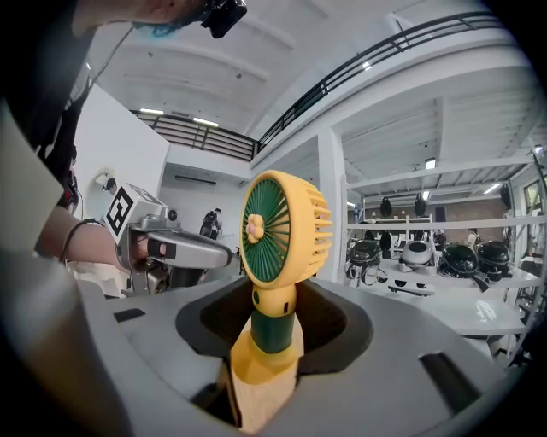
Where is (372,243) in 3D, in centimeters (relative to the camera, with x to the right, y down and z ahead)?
(103.6, 29.5, 116.0)

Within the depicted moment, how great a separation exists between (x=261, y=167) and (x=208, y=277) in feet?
8.78

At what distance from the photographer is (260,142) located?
358.1 cm

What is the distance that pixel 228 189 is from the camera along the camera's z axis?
4.29 meters

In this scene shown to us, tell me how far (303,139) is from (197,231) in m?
3.77

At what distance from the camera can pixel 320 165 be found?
4.806 feet

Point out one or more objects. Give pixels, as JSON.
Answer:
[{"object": "handle", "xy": [272, 329]}, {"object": "green grille", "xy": [276, 233]}]

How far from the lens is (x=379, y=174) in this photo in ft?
9.09

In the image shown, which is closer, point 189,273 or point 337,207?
point 189,273

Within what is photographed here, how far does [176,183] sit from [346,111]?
4436 mm

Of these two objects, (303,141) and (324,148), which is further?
(303,141)

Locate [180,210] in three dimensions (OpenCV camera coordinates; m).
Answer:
(-2.829, -0.165, 3.432)

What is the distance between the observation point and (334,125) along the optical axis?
1310 mm

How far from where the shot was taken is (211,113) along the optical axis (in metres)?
4.62

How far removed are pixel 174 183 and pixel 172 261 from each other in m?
4.46

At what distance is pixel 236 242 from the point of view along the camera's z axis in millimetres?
4277

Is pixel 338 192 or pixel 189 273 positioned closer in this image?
pixel 189 273

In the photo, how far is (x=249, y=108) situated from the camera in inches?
171.49
